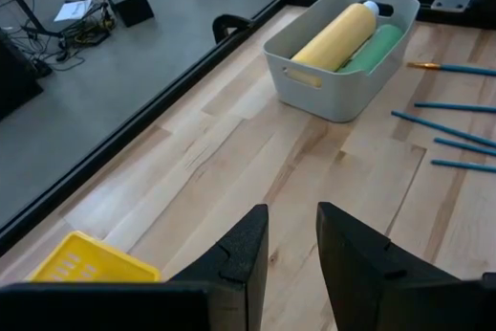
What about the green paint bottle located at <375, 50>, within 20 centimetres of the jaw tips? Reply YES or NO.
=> NO
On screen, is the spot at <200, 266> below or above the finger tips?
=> below
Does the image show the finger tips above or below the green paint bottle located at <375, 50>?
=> below
